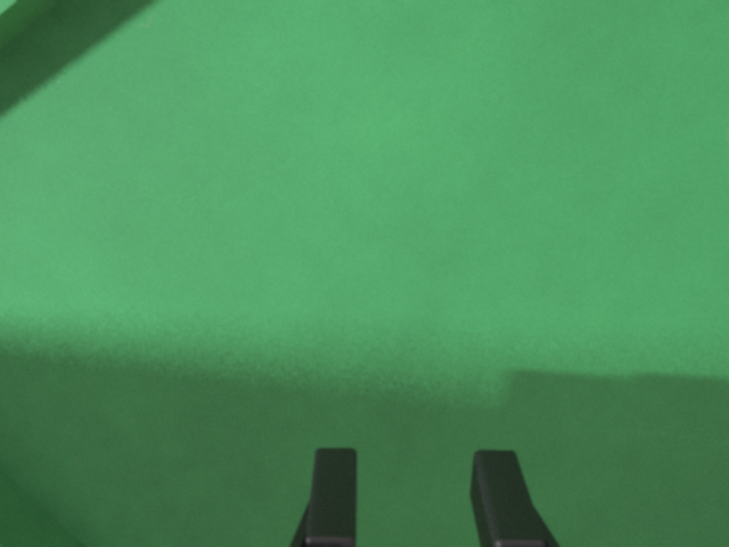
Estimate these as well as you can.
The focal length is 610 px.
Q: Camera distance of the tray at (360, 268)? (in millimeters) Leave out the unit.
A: 136
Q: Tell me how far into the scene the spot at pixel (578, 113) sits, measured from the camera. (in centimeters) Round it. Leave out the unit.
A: 12
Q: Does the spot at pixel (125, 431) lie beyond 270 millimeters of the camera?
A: No.
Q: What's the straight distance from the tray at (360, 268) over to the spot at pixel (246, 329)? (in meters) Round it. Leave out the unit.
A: 0.03
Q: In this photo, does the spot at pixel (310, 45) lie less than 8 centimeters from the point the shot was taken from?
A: No.
